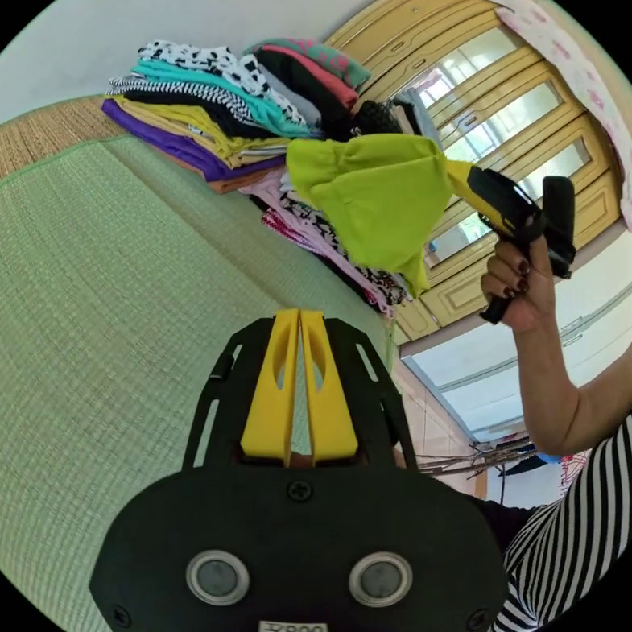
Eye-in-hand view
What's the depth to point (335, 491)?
46 millimeters
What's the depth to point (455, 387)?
1828 millimeters
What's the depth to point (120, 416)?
140 millimeters
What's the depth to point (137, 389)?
162 millimeters
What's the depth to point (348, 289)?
498 millimeters
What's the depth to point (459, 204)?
996 millimeters
